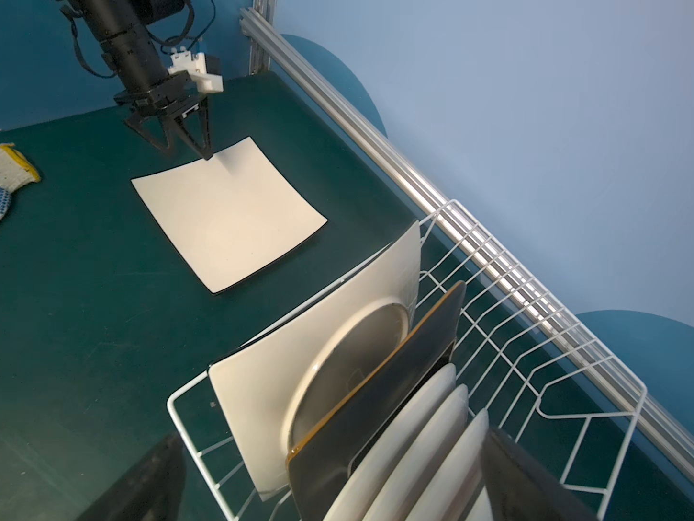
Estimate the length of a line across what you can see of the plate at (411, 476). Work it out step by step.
Actual size ≈ 2.5 cm
Edges: (390, 474), (420, 493)
Size in pixels = √((420 - 390)² + (493 - 474)²) = 36 px
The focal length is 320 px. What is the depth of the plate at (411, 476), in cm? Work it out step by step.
Distance from the camera = focal length · actual size / size in pixels = 320 · 2.5 / 36 = 22.2 cm
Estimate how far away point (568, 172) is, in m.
0.427
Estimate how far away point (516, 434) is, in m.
0.441
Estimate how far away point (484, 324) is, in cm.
51.2
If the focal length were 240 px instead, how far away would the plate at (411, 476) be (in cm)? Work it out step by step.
Distance from the camera = focal length · actual size / size in pixels = 240 · 2.5 / 36 = 16.7 cm
